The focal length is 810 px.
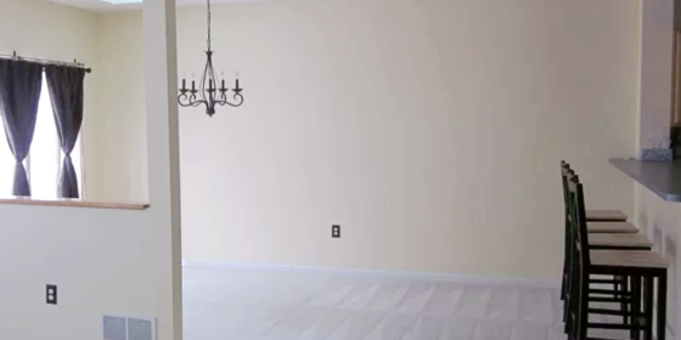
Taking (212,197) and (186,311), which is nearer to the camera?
(186,311)

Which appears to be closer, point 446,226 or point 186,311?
point 186,311

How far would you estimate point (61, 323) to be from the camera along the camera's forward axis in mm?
4096

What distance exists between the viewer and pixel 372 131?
21.2 ft

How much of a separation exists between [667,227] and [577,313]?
777mm

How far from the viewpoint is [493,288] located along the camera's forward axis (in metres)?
6.13

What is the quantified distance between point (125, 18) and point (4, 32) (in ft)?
4.52

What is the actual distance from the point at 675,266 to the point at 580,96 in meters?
2.17

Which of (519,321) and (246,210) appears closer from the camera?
(519,321)

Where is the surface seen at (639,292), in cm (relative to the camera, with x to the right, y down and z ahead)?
(145, 60, 409)

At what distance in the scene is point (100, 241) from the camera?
3988 millimetres

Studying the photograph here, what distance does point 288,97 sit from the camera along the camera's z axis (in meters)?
6.66

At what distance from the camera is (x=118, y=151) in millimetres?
7251

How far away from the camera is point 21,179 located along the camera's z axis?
6001mm

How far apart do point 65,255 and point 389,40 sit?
3.25 meters

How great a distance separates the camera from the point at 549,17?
6051 millimetres

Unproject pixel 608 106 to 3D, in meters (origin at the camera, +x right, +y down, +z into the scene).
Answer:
(1.88, -0.45, 5.98)

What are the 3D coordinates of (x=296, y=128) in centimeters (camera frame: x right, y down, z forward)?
(-36, -34, 667)

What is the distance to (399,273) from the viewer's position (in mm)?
6463

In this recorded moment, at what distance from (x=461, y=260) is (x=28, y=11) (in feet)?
12.7

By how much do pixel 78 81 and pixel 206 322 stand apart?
2.79 m
